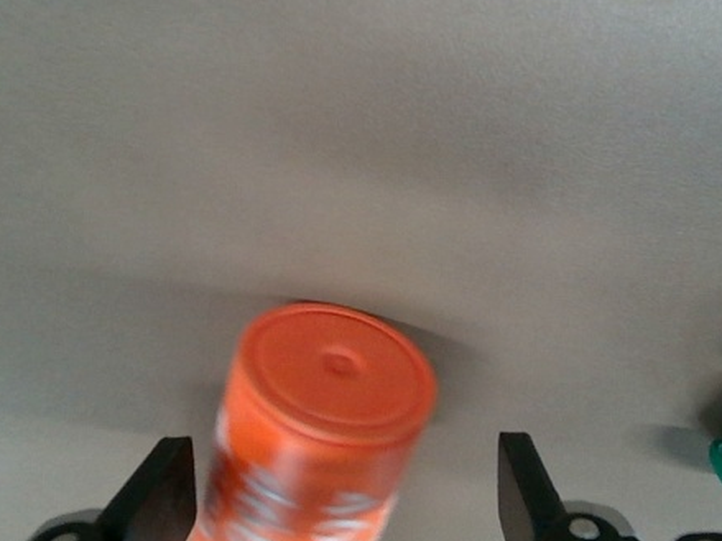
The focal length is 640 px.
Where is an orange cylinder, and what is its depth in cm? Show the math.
Position in the image: (329, 392)
Opposite edges: (215, 442), (395, 492)
Span in pixels = sqrt((395 - 215)**2 + (492 - 442)**2) = 187 px
Actual span ~ 3.9 cm
Distance = focal length * actual span / span in pixels = 640 * 3.9 / 187 = 13.3 cm
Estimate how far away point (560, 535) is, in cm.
10.8
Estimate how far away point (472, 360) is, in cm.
17.0
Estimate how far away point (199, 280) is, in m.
0.154
